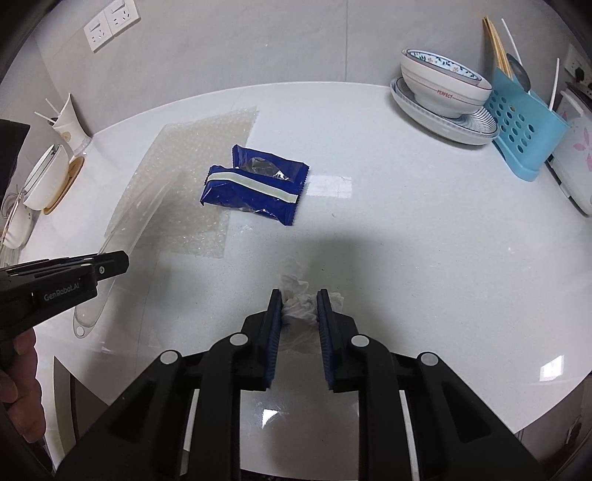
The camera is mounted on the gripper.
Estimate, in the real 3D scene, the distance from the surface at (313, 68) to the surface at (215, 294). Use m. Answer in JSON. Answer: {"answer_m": 0.400}
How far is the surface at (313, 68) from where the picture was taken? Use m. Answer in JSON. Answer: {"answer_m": 0.329}
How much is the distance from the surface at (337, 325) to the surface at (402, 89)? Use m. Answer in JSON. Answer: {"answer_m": 0.358}
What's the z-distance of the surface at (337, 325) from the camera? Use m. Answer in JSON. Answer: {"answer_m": 0.088}
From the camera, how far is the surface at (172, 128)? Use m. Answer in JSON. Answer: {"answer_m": 0.322}
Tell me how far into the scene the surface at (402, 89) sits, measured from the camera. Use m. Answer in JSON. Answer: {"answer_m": 0.273}
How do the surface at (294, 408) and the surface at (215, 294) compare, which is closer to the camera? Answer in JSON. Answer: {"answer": "surface at (294, 408)"}
